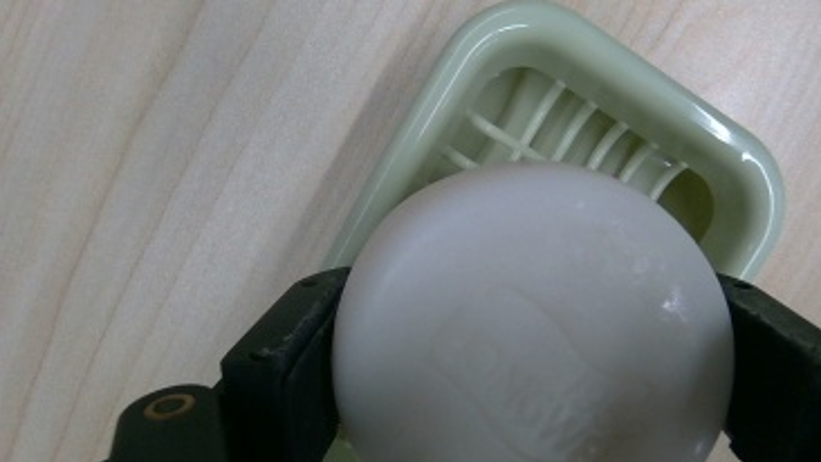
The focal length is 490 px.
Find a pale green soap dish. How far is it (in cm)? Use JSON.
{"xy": [539, 95], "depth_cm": 11.7}
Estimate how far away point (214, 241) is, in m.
0.13
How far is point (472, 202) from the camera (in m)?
0.07
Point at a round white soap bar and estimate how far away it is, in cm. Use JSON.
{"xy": [532, 339], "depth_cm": 7.0}
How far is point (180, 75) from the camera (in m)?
0.12
